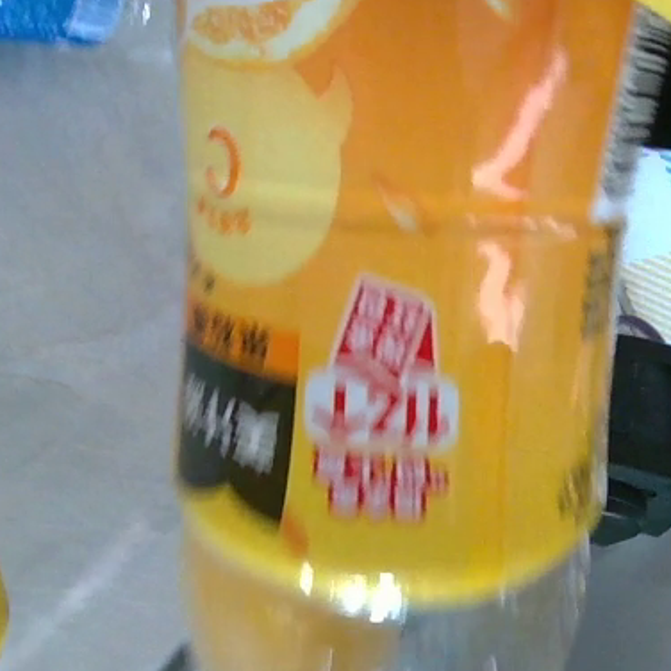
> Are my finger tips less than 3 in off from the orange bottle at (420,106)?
yep
